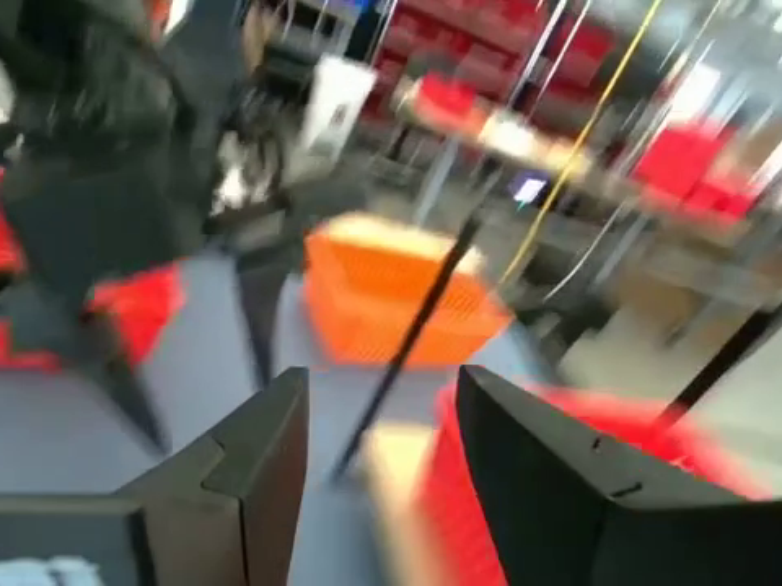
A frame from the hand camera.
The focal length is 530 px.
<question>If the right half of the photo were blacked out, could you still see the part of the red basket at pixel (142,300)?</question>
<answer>yes</answer>
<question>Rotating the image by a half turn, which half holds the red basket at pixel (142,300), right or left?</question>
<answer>right</answer>
